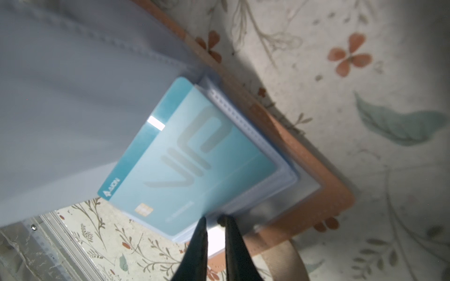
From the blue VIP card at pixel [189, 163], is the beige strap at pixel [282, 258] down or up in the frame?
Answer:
down
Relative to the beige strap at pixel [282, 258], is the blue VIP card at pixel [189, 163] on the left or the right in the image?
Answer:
left
